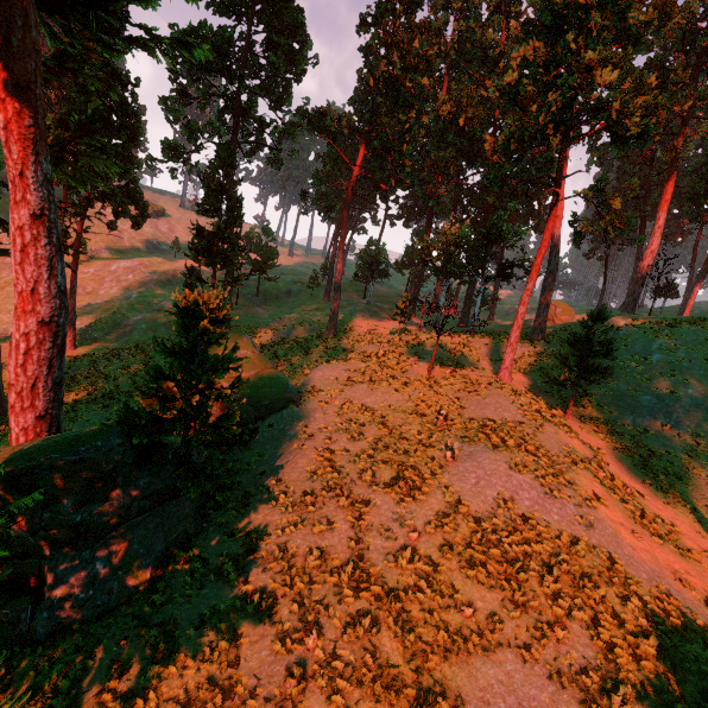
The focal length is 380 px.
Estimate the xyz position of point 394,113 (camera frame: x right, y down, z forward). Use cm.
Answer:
(336, -1955, 3017)

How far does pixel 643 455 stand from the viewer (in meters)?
19.6

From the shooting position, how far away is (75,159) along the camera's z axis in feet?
88.1

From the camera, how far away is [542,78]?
17991mm

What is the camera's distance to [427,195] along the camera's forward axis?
39837 mm

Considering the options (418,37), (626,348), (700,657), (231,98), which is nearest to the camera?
(700,657)

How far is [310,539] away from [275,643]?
301 cm

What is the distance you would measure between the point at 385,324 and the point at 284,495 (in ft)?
92.7

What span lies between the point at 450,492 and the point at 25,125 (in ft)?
58.0

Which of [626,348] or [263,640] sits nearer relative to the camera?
[263,640]

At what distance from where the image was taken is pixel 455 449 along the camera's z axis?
14.5m

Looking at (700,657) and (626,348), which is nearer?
(700,657)

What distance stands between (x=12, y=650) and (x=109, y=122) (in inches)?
1302

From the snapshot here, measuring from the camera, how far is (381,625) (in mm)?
9797

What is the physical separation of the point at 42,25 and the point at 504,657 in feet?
111

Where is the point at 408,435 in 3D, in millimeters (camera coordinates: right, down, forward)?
(2360, 3480, 16520)

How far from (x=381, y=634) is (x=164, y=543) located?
25.2ft

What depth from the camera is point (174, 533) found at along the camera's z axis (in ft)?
43.0

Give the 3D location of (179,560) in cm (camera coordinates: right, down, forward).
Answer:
(-569, 672, 1275)

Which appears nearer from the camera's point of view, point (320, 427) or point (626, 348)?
point (320, 427)

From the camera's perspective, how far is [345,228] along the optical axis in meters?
33.0

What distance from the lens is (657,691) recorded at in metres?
8.83

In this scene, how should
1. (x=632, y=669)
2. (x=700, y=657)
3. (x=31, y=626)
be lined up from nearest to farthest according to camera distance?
(x=632, y=669) → (x=700, y=657) → (x=31, y=626)
